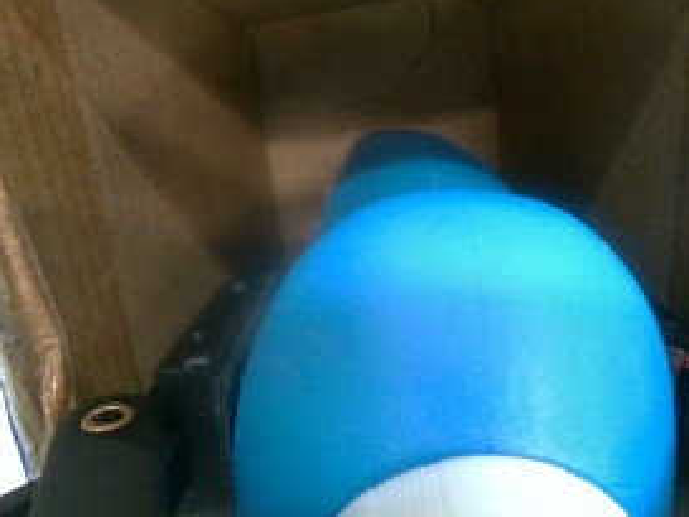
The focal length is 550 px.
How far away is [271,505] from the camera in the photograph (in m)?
0.063

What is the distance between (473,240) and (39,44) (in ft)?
0.236

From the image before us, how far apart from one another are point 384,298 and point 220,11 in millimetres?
150

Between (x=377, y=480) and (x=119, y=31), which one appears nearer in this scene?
(x=377, y=480)

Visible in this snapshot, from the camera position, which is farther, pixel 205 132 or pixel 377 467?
pixel 205 132

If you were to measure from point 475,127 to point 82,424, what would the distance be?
186 millimetres

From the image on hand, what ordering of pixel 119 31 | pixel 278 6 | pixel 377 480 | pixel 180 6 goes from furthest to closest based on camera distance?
1. pixel 278 6
2. pixel 180 6
3. pixel 119 31
4. pixel 377 480

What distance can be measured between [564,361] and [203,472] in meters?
0.050

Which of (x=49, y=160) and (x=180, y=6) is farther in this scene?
(x=180, y=6)

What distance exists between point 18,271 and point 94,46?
4.9 centimetres

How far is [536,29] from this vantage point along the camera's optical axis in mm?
166

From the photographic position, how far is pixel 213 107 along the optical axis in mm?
165

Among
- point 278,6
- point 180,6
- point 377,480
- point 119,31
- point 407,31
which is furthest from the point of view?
point 407,31

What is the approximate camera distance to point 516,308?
0.209ft

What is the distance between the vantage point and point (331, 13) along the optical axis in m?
0.211

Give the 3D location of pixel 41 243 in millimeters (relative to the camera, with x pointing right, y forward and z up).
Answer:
(-44, 81, 2)

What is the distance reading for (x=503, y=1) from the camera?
0.640 ft

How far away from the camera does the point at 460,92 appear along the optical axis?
8.45 inches

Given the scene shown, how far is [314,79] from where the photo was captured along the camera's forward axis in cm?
21.8

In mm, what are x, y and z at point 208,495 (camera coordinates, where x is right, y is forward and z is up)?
(-19, 75, -33)

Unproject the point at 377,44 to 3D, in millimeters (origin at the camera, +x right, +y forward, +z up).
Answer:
(13, 213, 82)

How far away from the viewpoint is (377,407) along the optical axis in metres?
0.061

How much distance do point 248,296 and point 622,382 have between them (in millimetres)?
60
